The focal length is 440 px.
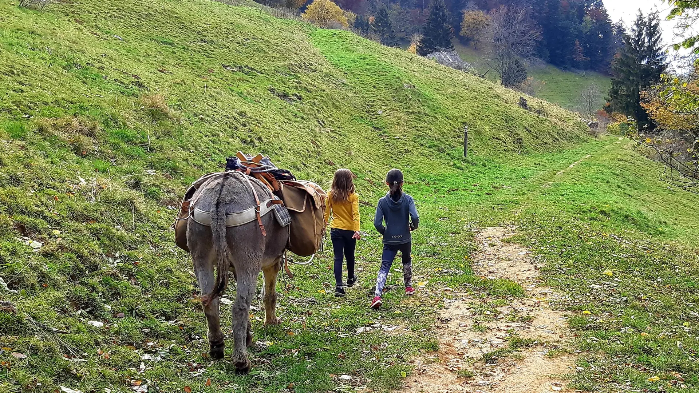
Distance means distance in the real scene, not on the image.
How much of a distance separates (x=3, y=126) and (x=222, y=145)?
6.04 meters

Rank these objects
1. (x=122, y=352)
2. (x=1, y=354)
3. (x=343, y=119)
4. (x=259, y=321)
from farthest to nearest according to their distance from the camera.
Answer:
1. (x=343, y=119)
2. (x=259, y=321)
3. (x=122, y=352)
4. (x=1, y=354)

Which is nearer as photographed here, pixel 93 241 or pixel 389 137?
pixel 93 241

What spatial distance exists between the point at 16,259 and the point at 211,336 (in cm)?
282

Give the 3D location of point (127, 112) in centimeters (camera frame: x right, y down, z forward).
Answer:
(-616, -232, 1213)

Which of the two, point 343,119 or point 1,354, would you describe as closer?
point 1,354

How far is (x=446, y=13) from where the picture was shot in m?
76.1

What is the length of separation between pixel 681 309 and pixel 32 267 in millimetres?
10251

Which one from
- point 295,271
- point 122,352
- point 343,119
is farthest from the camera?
point 343,119

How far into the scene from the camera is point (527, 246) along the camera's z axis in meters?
12.1

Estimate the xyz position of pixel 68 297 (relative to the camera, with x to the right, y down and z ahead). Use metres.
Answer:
(-3.69, 1.33, 5.74)

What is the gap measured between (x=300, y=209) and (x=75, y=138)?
6.50m

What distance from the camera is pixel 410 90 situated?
32.9 meters

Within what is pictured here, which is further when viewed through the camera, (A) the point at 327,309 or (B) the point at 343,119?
(B) the point at 343,119

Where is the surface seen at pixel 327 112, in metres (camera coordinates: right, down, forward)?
(-1.25, -4.83, 25.25)

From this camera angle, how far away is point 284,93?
23.8 metres

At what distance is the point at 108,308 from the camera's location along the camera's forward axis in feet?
19.6

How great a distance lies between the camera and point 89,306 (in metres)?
5.87

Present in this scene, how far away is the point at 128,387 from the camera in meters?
4.69

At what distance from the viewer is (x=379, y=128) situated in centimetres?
2809

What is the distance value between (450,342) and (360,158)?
53.2 ft

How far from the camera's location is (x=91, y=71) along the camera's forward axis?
46.7ft

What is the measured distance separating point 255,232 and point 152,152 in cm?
733
